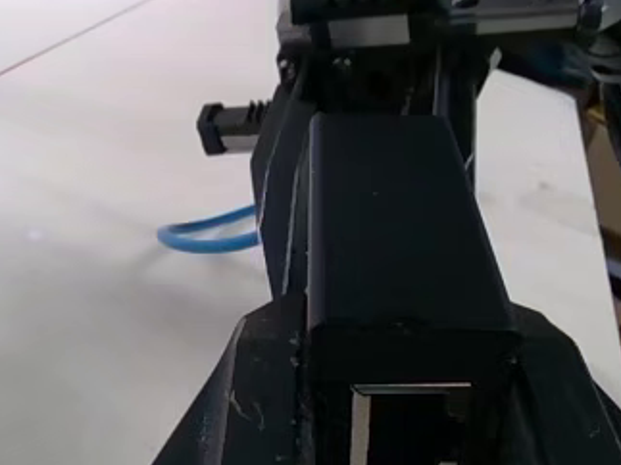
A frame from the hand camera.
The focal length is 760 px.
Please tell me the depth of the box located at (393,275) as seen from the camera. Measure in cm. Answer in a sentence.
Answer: The camera is separated from the box located at (393,275) by 7.9 centimetres.
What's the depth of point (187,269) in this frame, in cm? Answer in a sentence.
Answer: The camera is separated from point (187,269) by 32.8 centimetres.
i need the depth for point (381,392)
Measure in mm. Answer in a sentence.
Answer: Measured from the camera, point (381,392) is 73 millimetres away.
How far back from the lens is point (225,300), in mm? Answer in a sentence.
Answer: The distance between the lens and point (225,300) is 318 millimetres.
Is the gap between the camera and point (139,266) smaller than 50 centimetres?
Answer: yes
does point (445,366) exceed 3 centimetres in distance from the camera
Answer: yes
